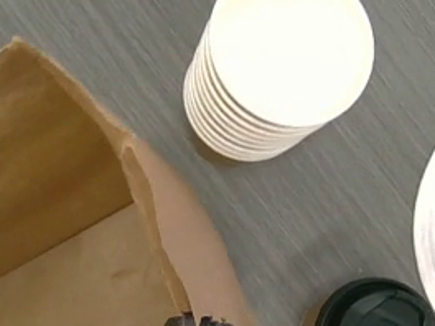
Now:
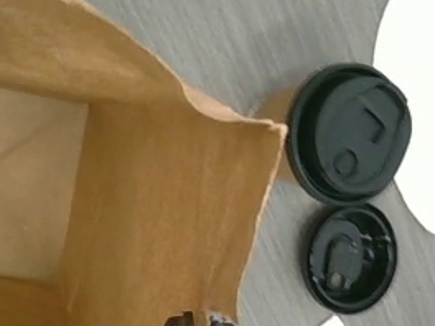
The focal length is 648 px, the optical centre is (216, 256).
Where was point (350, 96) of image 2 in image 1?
[366, 311]
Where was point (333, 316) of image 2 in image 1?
out of view
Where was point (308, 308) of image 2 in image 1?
out of view
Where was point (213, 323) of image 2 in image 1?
on the gripper
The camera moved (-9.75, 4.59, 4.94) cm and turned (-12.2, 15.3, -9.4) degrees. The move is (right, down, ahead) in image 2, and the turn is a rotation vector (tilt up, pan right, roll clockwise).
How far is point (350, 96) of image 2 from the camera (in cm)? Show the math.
In image 1: (366, 311)
Lens distortion: small
Corrected for the turn = (366, 311) rotated by (12.2, -15.3, 9.4) degrees = (191, 182)
Parallax in x = 191 - 350 = -159 px
Pixels from centre = 191 - 216 = -25 px
Depth = (focal length * move right - pixels from centre * move ahead) / parallax = (648 * (-9.75) - (-25) * 4.94) / (-159) = (-6318 - (-123.5)) / (-159) = -6194.5 / (-159) = 39.0 cm
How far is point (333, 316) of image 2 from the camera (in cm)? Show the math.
In image 1: out of view, so can't triangulate
Estimated depth: about 53.5 cm
